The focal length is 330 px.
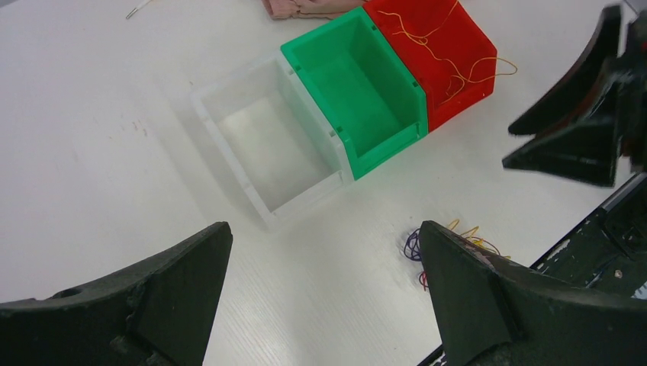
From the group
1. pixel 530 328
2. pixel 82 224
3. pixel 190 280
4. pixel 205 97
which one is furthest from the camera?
pixel 82 224

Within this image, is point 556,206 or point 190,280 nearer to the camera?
point 190,280

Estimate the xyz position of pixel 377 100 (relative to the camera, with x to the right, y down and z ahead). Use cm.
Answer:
(6.9, -12.0, 47.1)

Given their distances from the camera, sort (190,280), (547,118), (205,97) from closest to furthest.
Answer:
(190,280), (547,118), (205,97)

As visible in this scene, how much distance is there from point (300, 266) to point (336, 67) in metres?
0.281

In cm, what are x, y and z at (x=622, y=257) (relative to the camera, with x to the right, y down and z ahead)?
(41.8, 10.4, 46.4)

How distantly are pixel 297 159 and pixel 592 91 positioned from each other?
1.035ft

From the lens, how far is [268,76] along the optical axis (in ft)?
1.352

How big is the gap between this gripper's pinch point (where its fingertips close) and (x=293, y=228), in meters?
0.283

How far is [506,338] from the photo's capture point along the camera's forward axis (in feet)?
0.251

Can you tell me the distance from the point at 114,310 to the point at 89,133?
1.480 ft

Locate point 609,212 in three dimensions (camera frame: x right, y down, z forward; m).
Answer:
(0.408, 0.041, 0.474)

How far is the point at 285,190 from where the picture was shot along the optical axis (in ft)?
1.422

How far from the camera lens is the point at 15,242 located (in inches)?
15.23

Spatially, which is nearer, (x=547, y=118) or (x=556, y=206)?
(x=547, y=118)

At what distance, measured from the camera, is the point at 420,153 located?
46.5cm

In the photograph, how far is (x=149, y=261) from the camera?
3.81 inches

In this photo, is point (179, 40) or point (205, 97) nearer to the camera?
point (205, 97)

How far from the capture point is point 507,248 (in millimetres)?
452

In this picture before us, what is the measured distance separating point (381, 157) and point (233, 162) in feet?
0.596

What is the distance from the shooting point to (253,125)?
445 mm

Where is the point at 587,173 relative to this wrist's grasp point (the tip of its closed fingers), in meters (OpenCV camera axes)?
(0.205, -0.027, 0.106)

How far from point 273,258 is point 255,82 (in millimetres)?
221

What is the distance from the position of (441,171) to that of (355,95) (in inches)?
6.34

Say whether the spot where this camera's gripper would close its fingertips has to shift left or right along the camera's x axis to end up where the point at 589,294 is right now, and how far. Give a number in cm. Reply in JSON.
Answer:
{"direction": "right", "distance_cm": 5.7}

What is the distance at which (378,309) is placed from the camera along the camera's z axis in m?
0.418

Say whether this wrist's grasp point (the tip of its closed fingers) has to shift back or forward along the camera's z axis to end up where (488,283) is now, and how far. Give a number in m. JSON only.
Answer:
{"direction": "back", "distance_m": 0.065}
